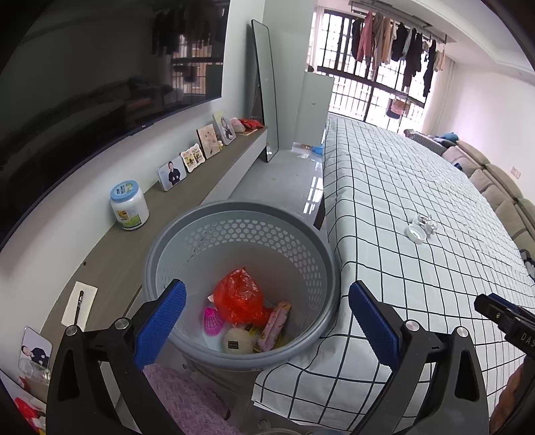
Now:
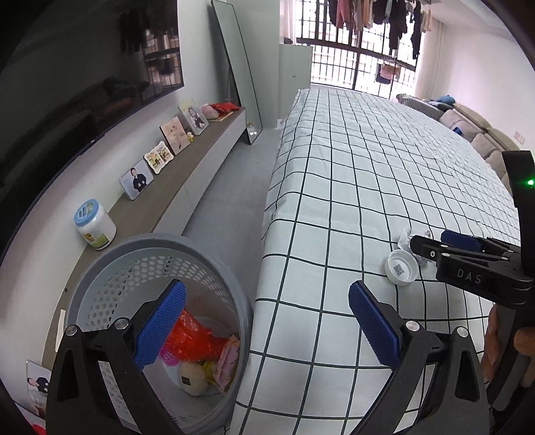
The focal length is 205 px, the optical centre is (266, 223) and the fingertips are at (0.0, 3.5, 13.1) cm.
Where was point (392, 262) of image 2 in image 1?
[410, 231]
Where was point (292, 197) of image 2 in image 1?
[348, 189]
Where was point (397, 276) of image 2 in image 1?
[414, 236]
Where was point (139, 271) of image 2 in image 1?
[212, 234]
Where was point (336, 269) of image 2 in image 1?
[382, 229]
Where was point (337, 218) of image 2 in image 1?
[376, 204]
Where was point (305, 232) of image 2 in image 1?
[360, 208]
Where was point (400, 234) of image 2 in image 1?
[413, 218]
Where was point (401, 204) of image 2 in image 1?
[411, 204]
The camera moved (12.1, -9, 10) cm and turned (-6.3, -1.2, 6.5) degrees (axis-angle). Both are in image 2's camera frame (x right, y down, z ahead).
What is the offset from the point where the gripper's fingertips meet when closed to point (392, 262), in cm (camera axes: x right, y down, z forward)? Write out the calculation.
Match in image 1: (410, 231)
Lens distortion: too large to triangulate
Depth ≈ 18.8 cm
Right of the camera ≈ 13.5 cm
Down from the camera ≈ 4.3 cm
Offset = (right, down, depth) - fingertips = (13.5, 4.3, 18.8) - (0.0, 3.5, 13.1) = (13.5, 0.8, 5.7) cm
Would closing now pinch that exact spot? no
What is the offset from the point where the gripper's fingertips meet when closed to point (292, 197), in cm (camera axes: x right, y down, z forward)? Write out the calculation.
Match in image 1: (348, 189)
Lens distortion: too large to triangulate
Depth ≈ 25.0 cm
Right of the camera = (x - centre x) * depth / focal length = (292 - 266) * 25.0 / 205 = 3.2 cm
Down from the camera = (y - centre y) * depth / focal length = (197 - 223) * 25.0 / 205 = -3.2 cm
Offset = (right, down, depth) - fingertips = (3.2, -3.2, 25.0) - (0.0, 3.5, 13.1) = (3.2, -6.7, 11.9) cm
Would closing now pinch that exact spot? no
